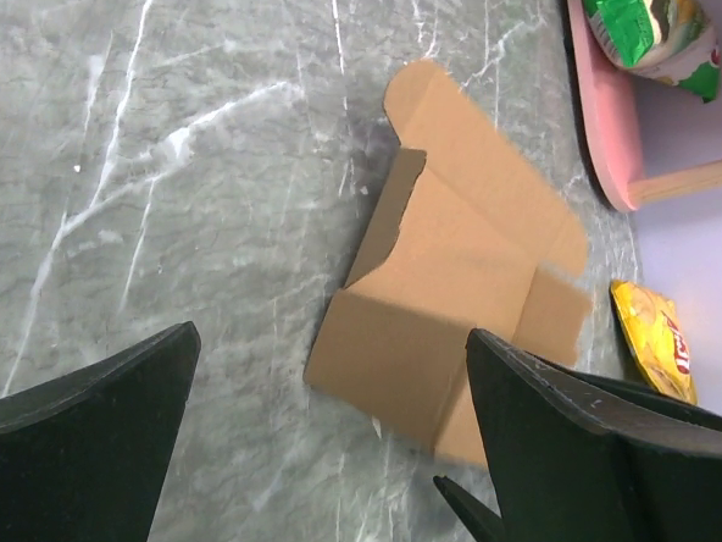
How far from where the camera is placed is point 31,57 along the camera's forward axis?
180 millimetres

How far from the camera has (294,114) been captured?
0.890ft

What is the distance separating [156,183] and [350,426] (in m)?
0.16

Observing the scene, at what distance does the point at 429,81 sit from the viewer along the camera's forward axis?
0.27 metres

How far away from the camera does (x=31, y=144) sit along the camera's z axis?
176 millimetres

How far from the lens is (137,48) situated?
21.1 centimetres

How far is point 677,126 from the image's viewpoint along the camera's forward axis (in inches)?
28.42

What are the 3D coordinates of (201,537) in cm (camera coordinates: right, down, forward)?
(-6.8, 11.4, 19.8)

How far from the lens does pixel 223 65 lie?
0.796 feet

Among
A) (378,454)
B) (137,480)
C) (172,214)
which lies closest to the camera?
(137,480)

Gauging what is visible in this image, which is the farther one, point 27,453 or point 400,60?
point 400,60

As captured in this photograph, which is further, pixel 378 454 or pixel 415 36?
pixel 415 36

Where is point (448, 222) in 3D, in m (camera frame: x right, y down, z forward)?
(0.054, -0.030, 0.297)

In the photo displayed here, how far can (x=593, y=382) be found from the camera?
23.6 centimetres

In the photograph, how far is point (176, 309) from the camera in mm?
206

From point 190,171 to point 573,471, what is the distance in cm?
19.9

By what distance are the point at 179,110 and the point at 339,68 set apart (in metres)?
0.12

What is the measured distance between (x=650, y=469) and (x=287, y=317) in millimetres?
202

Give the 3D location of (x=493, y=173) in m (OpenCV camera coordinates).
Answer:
(0.086, -0.063, 0.314)

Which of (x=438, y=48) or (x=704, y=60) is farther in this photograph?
(x=704, y=60)

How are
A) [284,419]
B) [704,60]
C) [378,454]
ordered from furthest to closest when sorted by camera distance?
[704,60], [378,454], [284,419]

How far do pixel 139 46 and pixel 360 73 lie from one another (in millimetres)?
149

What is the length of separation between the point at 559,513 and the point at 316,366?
0.17m
